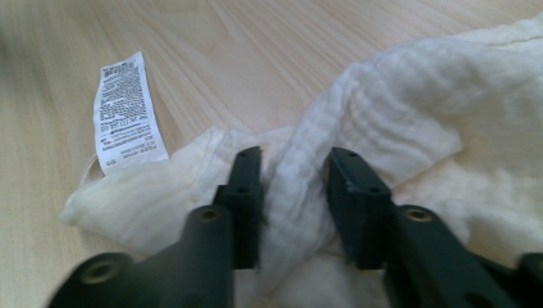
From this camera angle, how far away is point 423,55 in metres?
0.101

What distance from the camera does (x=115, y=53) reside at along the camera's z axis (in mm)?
187

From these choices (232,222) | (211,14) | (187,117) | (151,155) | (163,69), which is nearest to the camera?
(232,222)

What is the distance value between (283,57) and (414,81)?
0.084m

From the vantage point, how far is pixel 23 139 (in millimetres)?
156

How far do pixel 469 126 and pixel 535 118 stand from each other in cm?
1.8

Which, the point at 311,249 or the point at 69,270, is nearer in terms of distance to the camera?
the point at 311,249

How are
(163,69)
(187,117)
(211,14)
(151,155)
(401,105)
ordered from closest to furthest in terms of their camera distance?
(401,105) < (151,155) < (187,117) < (163,69) < (211,14)

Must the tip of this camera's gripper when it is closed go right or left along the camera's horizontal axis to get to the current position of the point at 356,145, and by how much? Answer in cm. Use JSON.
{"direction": "right", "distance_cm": 2.3}

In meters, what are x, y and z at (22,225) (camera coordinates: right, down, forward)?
(-0.115, 0.033, 0.128)

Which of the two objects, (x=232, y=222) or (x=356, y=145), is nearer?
(x=232, y=222)

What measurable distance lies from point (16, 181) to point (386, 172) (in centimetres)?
17.7

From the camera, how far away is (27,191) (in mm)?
137

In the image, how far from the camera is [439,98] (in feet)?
0.321

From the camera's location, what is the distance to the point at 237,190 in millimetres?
74

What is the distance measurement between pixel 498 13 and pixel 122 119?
0.730 feet

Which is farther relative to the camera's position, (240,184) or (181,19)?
(181,19)

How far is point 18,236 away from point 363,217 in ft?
0.491

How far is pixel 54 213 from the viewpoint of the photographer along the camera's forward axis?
0.129m

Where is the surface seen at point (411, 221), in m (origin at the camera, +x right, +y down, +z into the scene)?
(0.033, 0.016, 0.065)

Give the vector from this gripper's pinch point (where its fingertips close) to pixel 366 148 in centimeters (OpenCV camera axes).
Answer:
(2.7, -0.9, -0.9)

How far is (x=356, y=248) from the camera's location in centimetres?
7.3

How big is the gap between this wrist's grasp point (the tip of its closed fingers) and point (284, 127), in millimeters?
29

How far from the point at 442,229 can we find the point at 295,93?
10.3 centimetres

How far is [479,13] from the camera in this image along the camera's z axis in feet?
0.541

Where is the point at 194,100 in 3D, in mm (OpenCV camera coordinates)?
(-43, -29, 155)

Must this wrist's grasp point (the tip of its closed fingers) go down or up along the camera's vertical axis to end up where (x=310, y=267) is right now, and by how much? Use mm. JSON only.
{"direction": "down", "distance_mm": 28}
